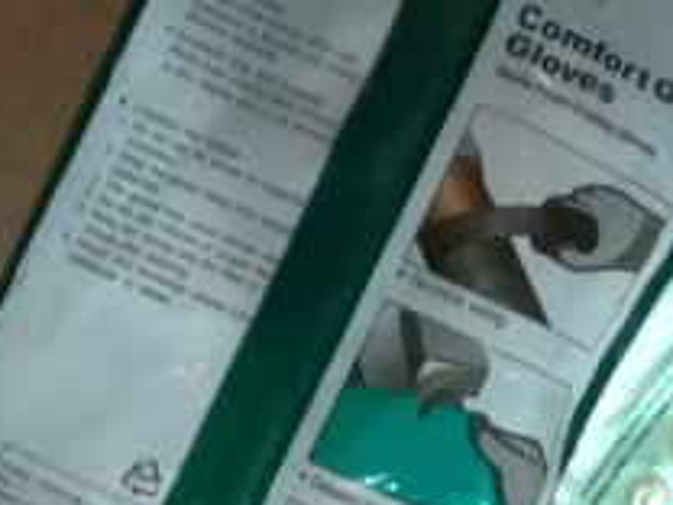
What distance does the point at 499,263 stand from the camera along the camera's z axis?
9.00 inches

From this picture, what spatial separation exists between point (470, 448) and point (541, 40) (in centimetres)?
9.1

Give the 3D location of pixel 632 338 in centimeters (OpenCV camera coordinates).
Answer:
(6.8, 2.0, 23.5)

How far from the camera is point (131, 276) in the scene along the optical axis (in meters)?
0.24

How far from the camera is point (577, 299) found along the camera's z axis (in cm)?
22.7

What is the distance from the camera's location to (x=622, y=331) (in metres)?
0.23

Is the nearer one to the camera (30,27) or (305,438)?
(305,438)

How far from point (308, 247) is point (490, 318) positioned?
0.04 m

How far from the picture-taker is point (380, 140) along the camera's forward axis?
23.7cm

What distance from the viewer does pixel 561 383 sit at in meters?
0.23

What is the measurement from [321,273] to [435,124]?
4.1cm

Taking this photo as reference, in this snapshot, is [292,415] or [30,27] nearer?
[292,415]

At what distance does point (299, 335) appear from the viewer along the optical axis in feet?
0.77

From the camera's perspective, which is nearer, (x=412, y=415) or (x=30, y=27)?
(x=412, y=415)

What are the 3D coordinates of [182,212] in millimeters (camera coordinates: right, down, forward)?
(-32, -8, 243)

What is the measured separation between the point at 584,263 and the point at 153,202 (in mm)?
95

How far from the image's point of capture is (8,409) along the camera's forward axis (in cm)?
24.3

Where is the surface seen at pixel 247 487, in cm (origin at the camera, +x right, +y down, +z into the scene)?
(-1.8, 5.1, 23.2)

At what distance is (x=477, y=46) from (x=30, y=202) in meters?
0.10

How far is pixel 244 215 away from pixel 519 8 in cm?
7.6

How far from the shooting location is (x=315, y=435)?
230mm
